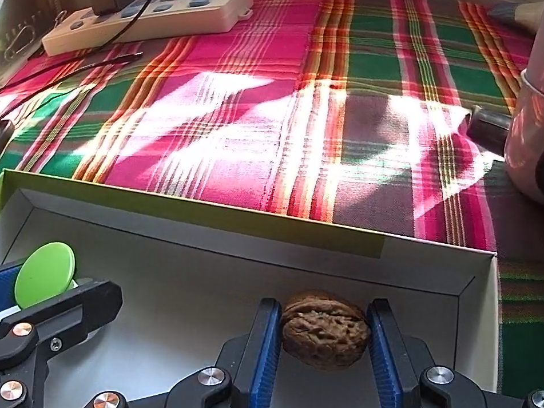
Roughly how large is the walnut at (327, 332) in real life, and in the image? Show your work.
Actual span: about 2.9 cm
Opposite edges: (282, 315), (366, 348)
Span in pixels = sqrt((366 - 282)^2 + (348 - 315)^2) = 90 px
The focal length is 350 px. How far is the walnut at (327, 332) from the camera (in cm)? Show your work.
Distance from the camera = focal length * actual span / span in pixels = 350 * 2.9 / 90 = 11.3 cm
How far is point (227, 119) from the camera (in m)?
0.196
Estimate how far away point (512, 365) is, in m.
0.116
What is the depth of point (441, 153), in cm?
17.7
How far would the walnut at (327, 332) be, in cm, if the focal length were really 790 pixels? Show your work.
Distance from the camera = focal length * actual span / span in pixels = 790 * 2.9 / 90 = 25.5 cm
